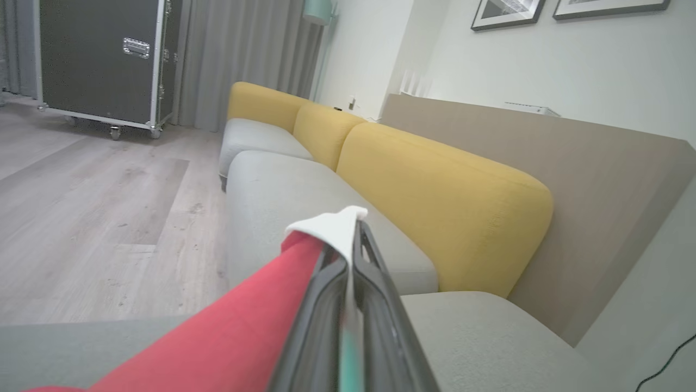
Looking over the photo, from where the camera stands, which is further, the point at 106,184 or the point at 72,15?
the point at 72,15

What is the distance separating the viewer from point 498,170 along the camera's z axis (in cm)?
81.3

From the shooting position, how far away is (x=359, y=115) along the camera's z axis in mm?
2156

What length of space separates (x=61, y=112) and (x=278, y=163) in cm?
178.7

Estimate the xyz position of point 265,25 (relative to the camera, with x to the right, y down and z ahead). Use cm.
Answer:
(-94.4, -207.0, 295.5)

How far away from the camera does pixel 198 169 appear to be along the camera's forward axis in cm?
191.5

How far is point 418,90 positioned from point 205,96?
2.454 m

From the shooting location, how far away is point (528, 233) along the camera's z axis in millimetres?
807

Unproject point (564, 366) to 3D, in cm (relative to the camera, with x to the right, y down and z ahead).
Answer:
(41.7, 30.7, 49.0)

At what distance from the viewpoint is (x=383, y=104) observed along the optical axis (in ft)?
6.168

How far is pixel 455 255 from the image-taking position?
2.723 ft

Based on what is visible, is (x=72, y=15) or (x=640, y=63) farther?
(x=72, y=15)

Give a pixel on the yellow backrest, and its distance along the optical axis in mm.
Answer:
(435, 185), 940 mm

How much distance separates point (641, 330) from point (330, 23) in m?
3.585

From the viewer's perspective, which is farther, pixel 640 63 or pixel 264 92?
pixel 264 92

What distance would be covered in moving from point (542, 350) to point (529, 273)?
18.14 inches

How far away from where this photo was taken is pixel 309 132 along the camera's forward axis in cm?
219.8

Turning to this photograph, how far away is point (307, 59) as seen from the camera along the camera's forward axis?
328.6cm
